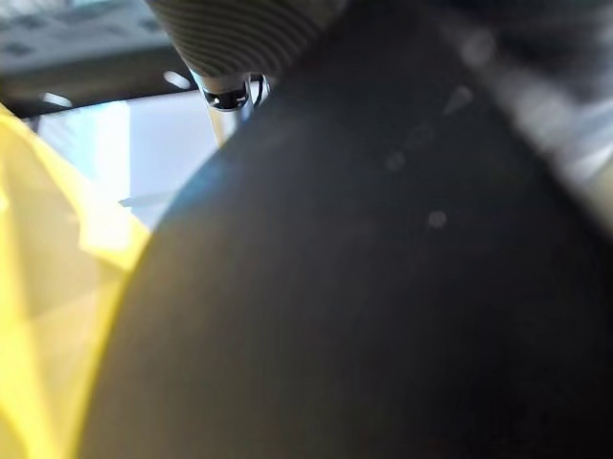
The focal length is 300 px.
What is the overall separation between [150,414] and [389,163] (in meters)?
0.07

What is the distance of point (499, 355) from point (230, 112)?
4.16 inches

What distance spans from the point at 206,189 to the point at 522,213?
6.7 cm

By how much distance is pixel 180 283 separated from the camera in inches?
2.82

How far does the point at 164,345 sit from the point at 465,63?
8.5cm

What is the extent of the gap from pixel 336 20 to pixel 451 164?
41mm

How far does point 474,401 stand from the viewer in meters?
0.04

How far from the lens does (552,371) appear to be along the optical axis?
0.142 ft

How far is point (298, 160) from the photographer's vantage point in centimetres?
6.7

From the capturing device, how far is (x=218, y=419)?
2.28 inches

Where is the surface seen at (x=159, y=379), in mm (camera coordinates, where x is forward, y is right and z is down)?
(67, -34, 30)

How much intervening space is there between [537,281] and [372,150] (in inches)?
1.46

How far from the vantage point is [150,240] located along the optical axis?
8.6 cm

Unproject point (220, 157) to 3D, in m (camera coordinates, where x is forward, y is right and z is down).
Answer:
(0.076, -0.023, -0.023)

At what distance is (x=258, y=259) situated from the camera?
65 millimetres

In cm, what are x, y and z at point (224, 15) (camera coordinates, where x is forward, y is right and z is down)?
(6.9, -2.0, -5.3)

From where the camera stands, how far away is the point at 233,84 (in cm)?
9.7

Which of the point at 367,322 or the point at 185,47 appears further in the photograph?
the point at 185,47

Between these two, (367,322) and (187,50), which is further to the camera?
(187,50)

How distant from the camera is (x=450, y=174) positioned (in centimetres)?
5.5
